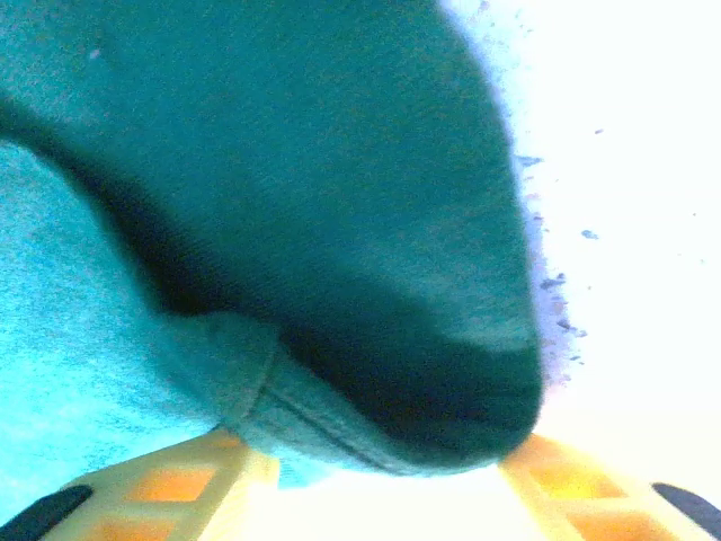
Query: Which horizontal and vertical shift centers the end effector on the green cloth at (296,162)?
Options: left 10 mm / up 60 mm | left 10 mm / down 60 mm
Result: left 10 mm / up 60 mm
